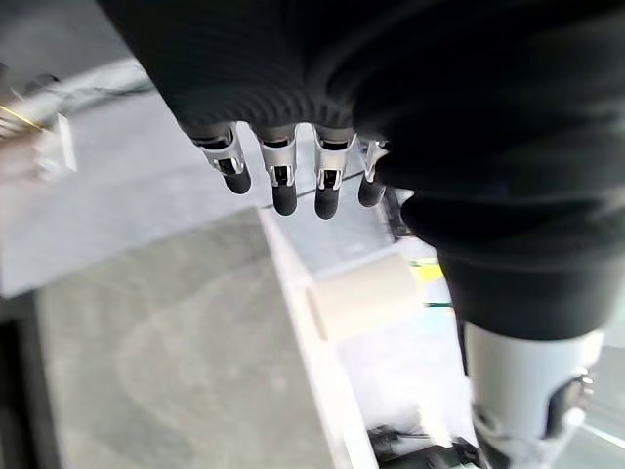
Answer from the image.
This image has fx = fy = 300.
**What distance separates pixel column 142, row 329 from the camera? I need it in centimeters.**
20.2

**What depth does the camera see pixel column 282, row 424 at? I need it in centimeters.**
18.9

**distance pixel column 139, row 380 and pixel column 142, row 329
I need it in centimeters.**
3.2

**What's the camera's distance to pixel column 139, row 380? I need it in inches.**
7.7

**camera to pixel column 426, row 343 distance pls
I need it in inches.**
24.9

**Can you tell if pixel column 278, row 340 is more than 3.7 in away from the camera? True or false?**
true

